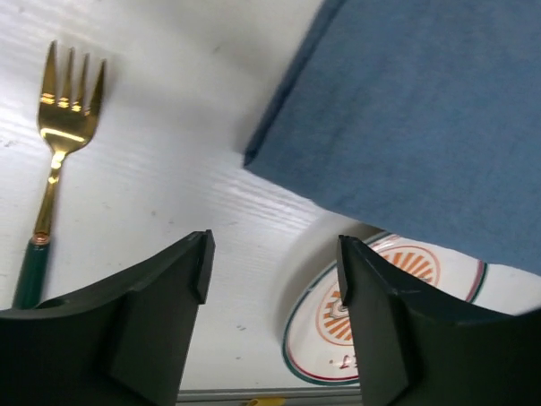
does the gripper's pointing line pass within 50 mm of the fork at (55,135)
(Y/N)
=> N.
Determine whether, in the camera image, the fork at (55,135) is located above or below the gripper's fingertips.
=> The fork at (55,135) appears above the gripper's fingertips in the camera image.
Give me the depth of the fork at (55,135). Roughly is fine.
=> Looking through the camera, the fork at (55,135) is about 161 mm away.
